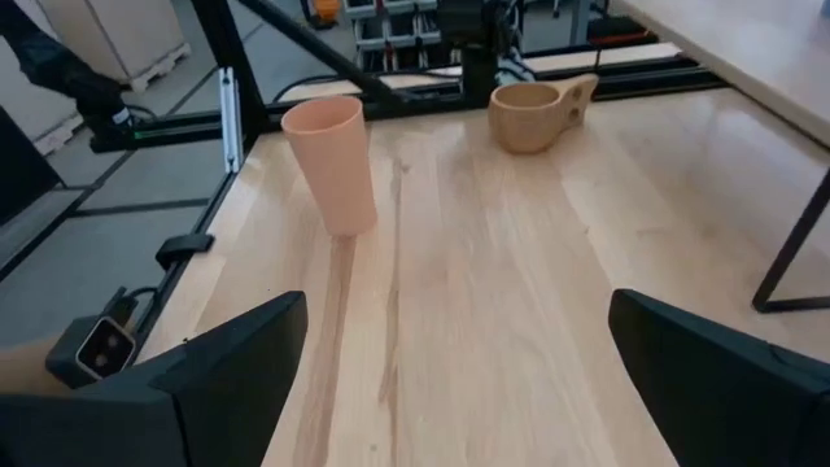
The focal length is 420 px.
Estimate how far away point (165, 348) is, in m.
0.369
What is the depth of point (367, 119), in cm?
66.0
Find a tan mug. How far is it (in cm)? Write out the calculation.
Position in the image: (534, 109)
Edge pixels: (540, 81), (549, 147)
Size in pixels = sqrt((549 - 540)^2 + (147 - 81)^2) = 67 px
Actual size ≈ 8.6 cm
Depth = focal length * actual size / size in pixels = 420 * 8.6 / 67 = 53.9 cm
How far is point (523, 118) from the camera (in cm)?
50.1
